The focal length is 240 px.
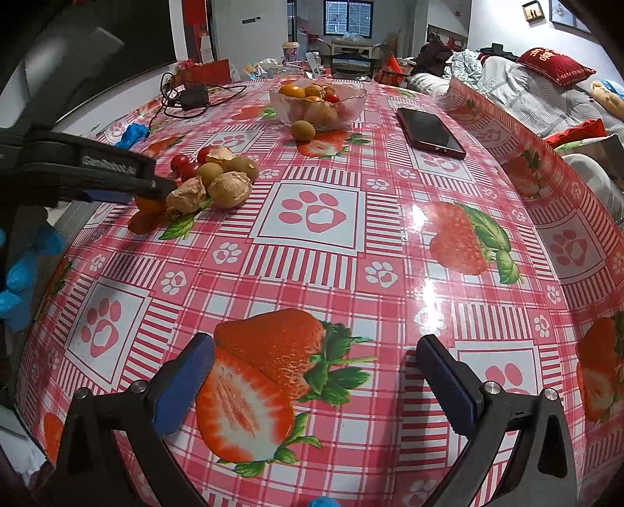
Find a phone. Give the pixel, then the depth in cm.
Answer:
(429, 133), 25.8 cm

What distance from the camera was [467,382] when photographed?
0.065 m

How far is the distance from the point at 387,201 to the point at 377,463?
173mm

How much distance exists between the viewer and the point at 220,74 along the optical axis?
6.358 ft

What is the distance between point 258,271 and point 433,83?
2.188m

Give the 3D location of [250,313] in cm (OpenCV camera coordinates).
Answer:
(-3.4, 2.5, 12.2)

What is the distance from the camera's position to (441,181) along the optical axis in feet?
0.661

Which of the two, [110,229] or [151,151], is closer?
[110,229]

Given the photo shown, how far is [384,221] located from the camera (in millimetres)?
164

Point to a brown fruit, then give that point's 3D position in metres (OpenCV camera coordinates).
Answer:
[303,130], at (-0.012, -0.146, 0.229)

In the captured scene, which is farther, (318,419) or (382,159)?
(382,159)

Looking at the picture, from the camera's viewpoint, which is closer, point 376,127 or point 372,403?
point 372,403

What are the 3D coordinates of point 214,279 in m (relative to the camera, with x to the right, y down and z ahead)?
(-0.060, 0.007, 0.134)

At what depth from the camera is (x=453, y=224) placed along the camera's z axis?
16.4 cm

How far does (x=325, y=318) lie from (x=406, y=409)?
0.062m

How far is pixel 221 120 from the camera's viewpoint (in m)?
0.310

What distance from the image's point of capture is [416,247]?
0.150 m

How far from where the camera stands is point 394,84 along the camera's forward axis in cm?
172.9

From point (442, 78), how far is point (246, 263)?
8.763 ft
